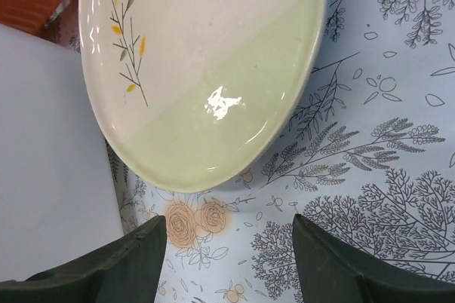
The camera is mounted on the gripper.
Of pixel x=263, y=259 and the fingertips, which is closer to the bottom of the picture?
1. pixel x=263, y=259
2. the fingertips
1
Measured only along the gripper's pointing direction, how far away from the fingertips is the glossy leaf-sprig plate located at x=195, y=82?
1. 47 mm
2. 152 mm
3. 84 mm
3
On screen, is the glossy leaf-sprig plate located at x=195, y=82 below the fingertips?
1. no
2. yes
1
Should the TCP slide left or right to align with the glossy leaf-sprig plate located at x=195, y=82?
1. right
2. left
2
